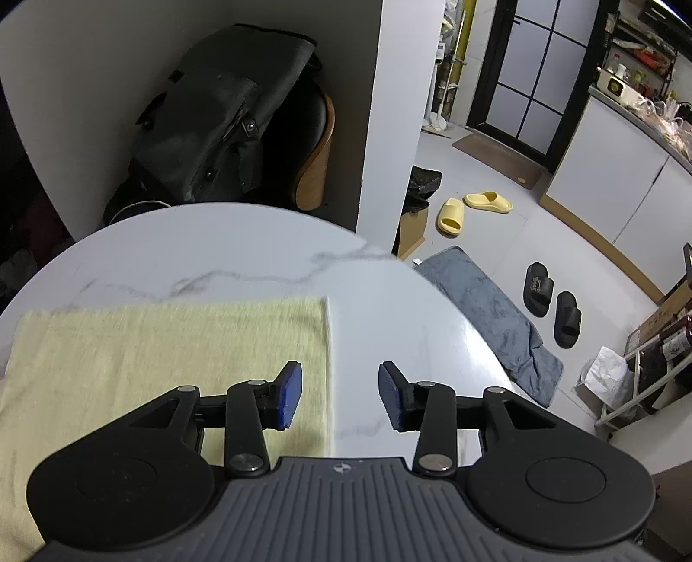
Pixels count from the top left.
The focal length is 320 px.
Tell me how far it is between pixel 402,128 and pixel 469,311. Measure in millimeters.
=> 672 millimeters
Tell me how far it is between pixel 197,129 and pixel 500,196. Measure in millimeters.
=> 1418 millimeters
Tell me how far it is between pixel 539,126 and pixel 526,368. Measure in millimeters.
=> 1651 millimeters
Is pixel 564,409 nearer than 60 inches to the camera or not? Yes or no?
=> yes
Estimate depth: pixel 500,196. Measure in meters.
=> 1.423 meters
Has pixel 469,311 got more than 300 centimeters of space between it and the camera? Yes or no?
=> no
